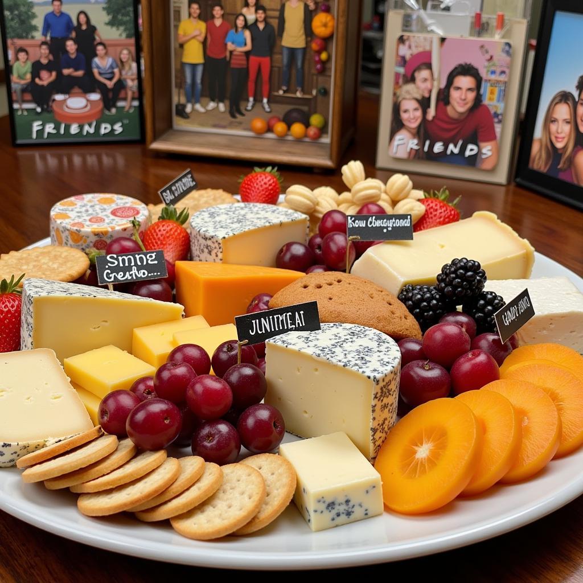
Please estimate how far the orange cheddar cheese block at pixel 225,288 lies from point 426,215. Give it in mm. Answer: 196
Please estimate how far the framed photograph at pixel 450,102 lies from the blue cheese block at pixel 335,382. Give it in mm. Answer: 483
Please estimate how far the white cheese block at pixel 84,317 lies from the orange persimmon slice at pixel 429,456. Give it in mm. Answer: 227
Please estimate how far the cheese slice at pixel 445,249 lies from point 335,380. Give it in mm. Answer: 199
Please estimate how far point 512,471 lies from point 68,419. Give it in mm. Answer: 233
